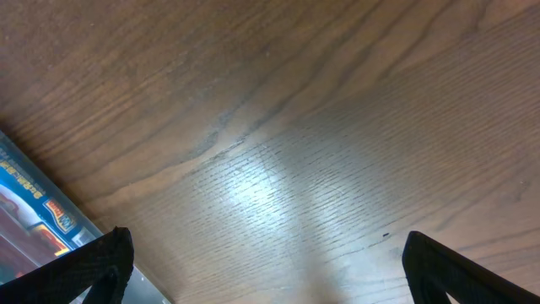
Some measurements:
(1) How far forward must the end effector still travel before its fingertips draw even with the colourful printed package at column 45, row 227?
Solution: About 119 mm, forward only.
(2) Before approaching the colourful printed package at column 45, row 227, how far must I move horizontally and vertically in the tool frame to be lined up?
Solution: It's 199 mm left and 92 mm down.
